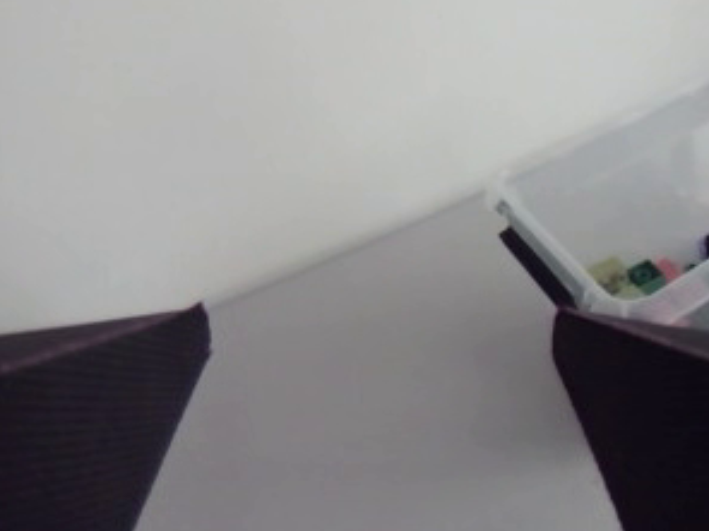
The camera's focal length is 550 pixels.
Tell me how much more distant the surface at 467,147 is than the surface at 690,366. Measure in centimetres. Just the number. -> 61.8
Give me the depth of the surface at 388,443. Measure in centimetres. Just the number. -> 45.8
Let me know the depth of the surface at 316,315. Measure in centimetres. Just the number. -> 63.8
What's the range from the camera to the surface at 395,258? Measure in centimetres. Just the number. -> 67.4
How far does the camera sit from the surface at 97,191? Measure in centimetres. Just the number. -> 62.6
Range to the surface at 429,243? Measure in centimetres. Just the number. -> 67.1
